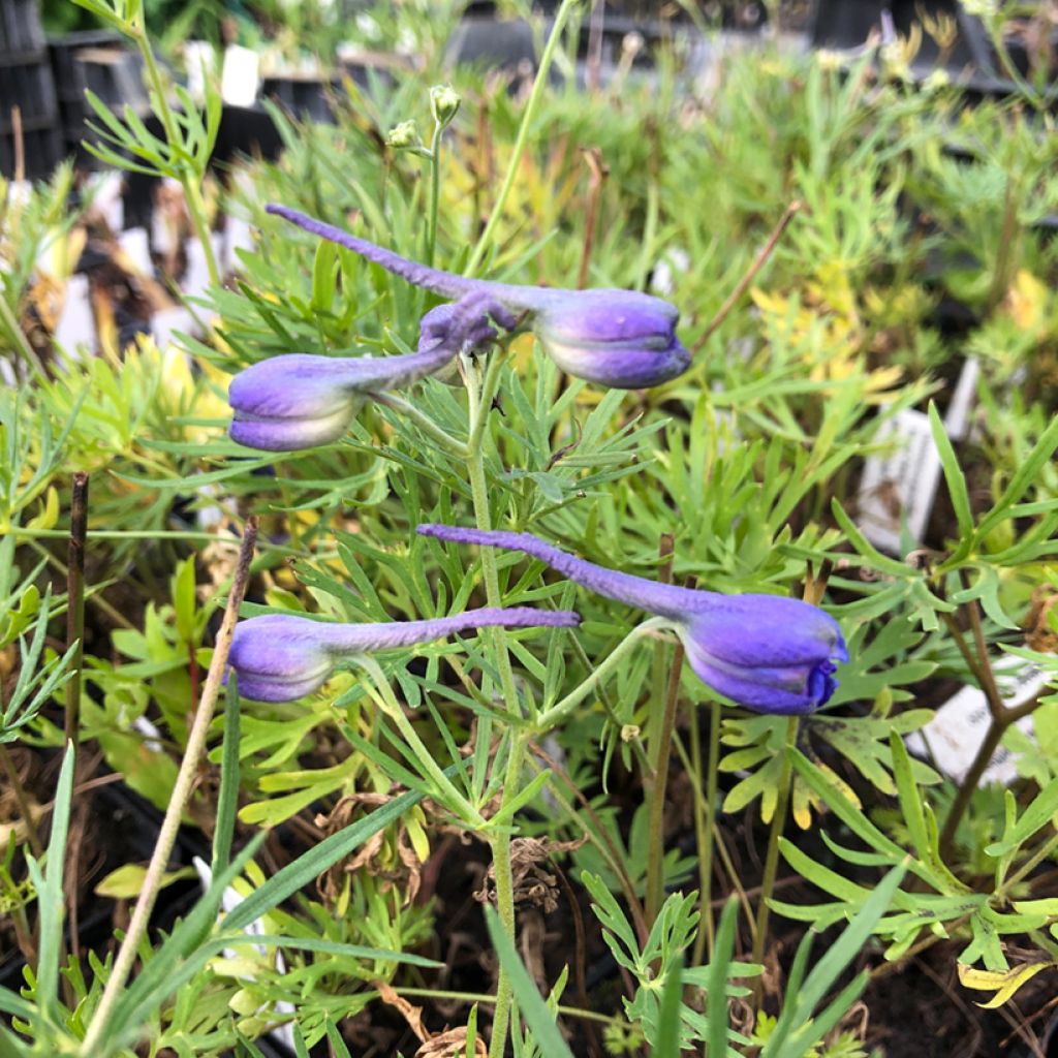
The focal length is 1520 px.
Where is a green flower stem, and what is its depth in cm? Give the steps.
Location: (483, 511)
Edges: (467, 359), (511, 714)
Span in the image = √((511 − 467)² + (714 − 359)²) = 358 px
Actual span ≈ 3.0 cm
Distance = focal length × actual span ÷ span in the image = 1520 × 3.0 ÷ 358 = 12.7 cm
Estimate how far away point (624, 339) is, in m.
0.117
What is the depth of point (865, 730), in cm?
18.4
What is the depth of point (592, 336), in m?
0.117
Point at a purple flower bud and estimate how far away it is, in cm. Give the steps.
Location: (710, 626)
Edges: (425, 525), (834, 680)
Span in the image = √((834 − 425)² + (680 − 525)²) = 437 px
Actual span ≈ 3.3 cm
Distance = focal length × actual span ÷ span in the image = 1520 × 3.3 ÷ 437 = 11.5 cm
